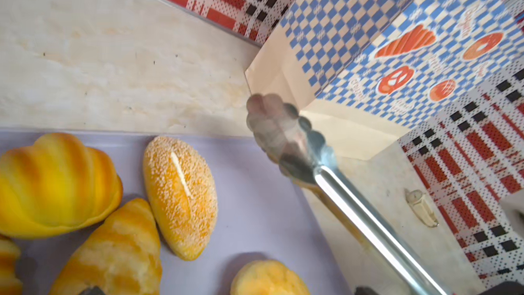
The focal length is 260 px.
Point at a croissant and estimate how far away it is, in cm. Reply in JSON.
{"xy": [119, 274], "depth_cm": 16.6}
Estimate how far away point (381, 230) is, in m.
0.185
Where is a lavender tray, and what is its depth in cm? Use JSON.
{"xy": [251, 205], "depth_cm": 31.8}
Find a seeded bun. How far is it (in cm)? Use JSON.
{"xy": [181, 198], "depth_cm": 21.3}
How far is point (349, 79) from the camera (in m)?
0.322
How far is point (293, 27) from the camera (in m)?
0.384
